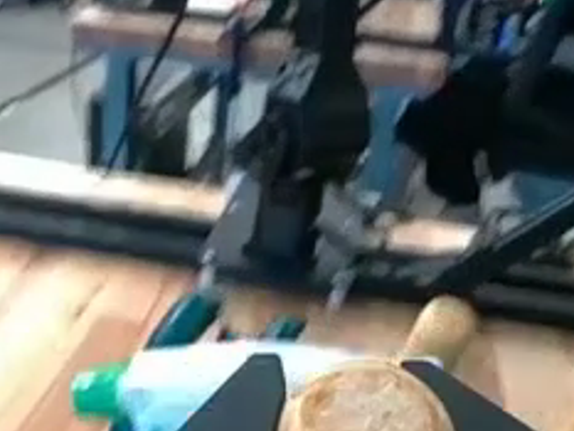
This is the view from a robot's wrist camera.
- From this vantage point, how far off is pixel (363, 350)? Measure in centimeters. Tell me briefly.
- The estimated depth of pixel (363, 350) from the camera is 59.1 centimeters.
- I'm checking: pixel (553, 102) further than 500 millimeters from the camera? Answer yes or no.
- no
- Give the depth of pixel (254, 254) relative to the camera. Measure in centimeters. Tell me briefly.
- Pixel (254, 254) sits 67.1 centimeters from the camera.
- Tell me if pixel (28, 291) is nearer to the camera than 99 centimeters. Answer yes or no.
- yes
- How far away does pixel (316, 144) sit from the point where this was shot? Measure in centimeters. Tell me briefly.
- The depth of pixel (316, 144) is 61.1 centimeters.
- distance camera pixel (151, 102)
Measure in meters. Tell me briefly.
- From the lens, pixel (151, 102) is about 2.068 meters away.
